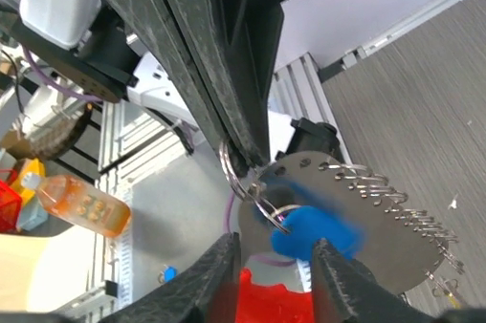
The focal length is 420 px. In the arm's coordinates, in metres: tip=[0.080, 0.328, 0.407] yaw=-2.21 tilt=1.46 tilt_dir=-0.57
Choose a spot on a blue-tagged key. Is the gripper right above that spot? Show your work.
Blue-tagged key: pixel (313, 226)
Where the gripper would land: (273, 245)
Gap right in the image ≈ 0.014 m
Gap up in the image ≈ 0.005 m
Image right, in the arm's axes = (cos(yaw), sin(yaw)) = (cos(-2.21), sin(-2.21)) = (-0.597, -0.803)
Image up, in the arm's axes = (-sin(yaw), cos(yaw)) = (0.803, -0.597)
Move = gap right · image right + gap up · image up = 0.014 · (-0.597, -0.803) + 0.005 · (0.803, -0.597) = (-0.004, -0.014) m
New position = tip + move = (0.080, 0.328) + (-0.004, -0.014) = (0.076, 0.314) m
Length of the move = √((-0.004)² + (-0.014)²) = 0.015 m
Lined up (within 0.02 m)? 0.015 < 0.02, so yes
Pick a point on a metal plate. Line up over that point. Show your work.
Metal plate: pixel (389, 256)
Where the gripper would land: (273, 245)
Gap right in the image ≈ 0.032 m
Gap up in the image ≈ 0.000 m
Image right, in the arm's axes = (cos(yaw), sin(yaw)) = (cos(-2.21), sin(-2.21)) = (-0.597, -0.803)
Image up, in the arm's axes = (-sin(yaw), cos(yaw)) = (0.803, -0.597)
Move = gap right · image right + gap up · image up = 0.032 · (-0.597, -0.803) + 0.000 · (0.803, -0.597) = (-0.019, -0.026) m
New position = tip + move = (0.080, 0.328) + (-0.019, -0.026) = (0.061, 0.302) m
Length of the move = √((-0.019)² + (-0.026)²) = 0.032 m
Lined up before moving (within 0.02 m)? 0.032 ≥ 0.02, so no
